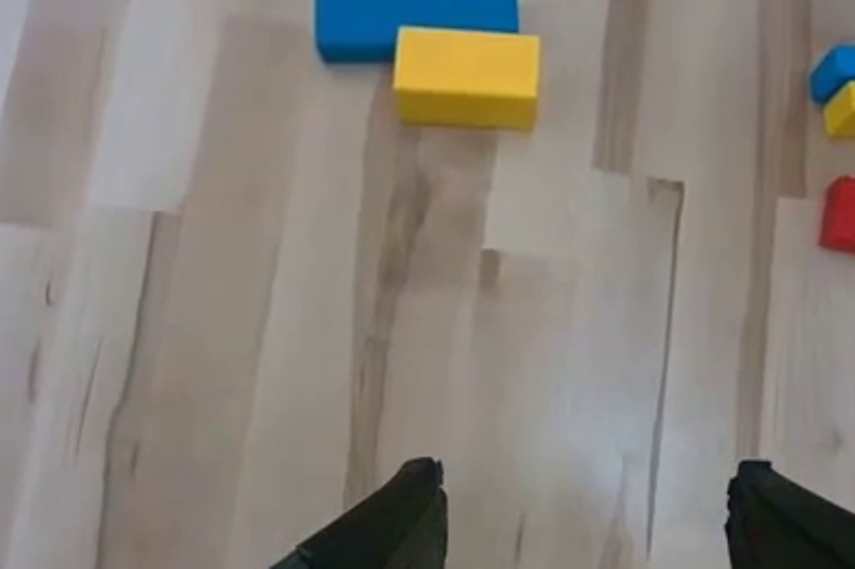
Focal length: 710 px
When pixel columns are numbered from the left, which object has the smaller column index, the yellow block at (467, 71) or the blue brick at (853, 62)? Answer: the yellow block
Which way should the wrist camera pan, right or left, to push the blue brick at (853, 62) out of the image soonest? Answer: left
